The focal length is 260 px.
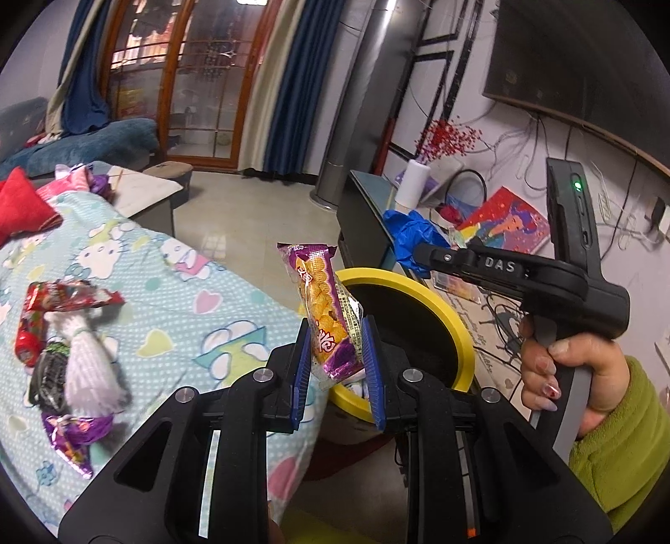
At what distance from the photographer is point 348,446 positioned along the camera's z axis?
419mm

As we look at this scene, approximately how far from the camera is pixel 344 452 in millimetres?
421

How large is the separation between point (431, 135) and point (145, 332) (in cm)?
113.8

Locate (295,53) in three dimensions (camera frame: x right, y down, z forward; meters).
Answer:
(-0.277, -1.520, 1.356)

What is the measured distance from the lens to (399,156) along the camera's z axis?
5.323ft

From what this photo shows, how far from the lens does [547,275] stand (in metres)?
0.103

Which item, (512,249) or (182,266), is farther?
(512,249)

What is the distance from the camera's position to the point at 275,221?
154.7 cm

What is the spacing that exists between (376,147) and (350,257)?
103.8 cm

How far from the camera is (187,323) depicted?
20.6cm

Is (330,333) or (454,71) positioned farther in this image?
(454,71)

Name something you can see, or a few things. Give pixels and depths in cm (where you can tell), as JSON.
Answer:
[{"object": "yellow-rimmed bin", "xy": [461, 331], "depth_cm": 37.5}, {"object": "red wrapper", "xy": [55, 306]}, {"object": "dark wrapper", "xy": [48, 377]}, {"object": "white tassel", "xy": [90, 373]}, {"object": "patterned bedcover", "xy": [176, 301], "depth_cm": 22.4}, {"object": "purple wrapper", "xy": [73, 435]}]

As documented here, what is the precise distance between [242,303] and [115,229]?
23.5cm

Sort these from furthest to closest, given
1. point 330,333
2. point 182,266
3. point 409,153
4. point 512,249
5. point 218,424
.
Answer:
point 409,153 > point 512,249 > point 182,266 > point 330,333 > point 218,424

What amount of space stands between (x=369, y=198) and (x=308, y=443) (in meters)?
0.945

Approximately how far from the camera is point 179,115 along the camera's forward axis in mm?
1750

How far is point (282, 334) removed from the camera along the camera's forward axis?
0.229 meters

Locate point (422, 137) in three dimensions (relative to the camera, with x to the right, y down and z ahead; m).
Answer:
(0.529, -0.780, 1.356)
